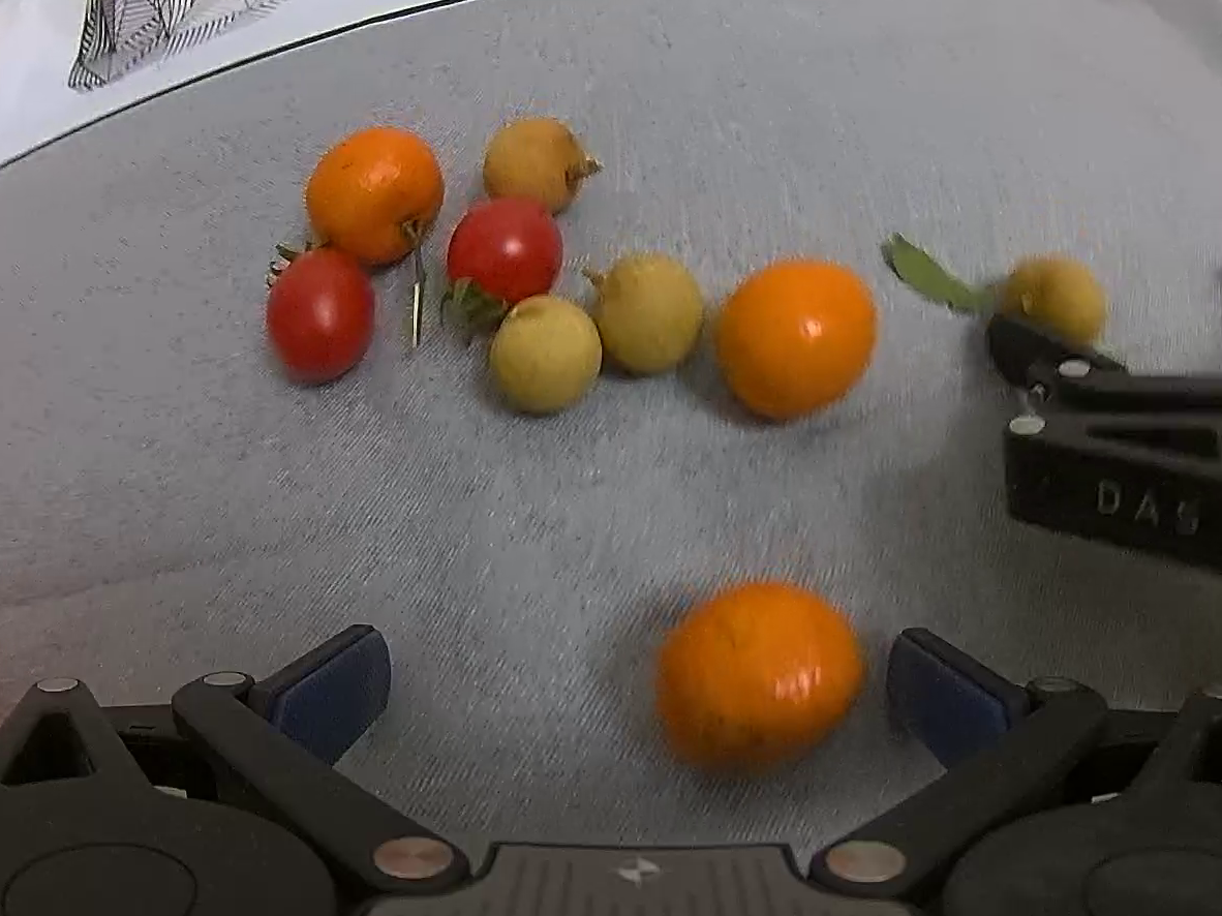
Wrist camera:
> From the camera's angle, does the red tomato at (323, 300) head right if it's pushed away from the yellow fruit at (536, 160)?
No.
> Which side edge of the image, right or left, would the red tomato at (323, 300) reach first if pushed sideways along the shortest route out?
Left.
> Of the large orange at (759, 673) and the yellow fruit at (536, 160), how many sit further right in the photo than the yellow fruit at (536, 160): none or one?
One.
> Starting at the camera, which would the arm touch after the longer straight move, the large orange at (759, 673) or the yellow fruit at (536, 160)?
The yellow fruit.
